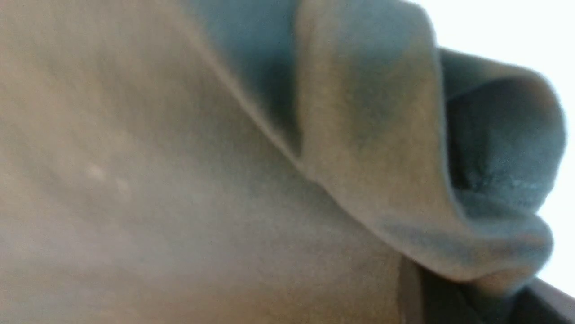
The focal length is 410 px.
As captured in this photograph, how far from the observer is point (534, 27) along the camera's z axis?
14.4cm

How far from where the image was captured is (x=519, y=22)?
0.144m

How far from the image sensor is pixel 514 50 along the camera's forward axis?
14.7 cm

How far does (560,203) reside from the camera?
0.163 meters

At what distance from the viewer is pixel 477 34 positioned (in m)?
0.146
